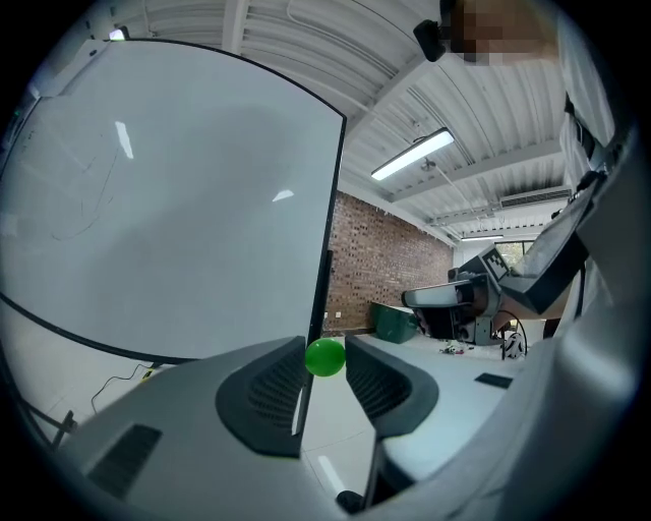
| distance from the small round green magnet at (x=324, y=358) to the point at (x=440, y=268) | 6.6 meters |
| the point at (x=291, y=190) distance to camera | 0.5 meters |
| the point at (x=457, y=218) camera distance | 3.8 meters |
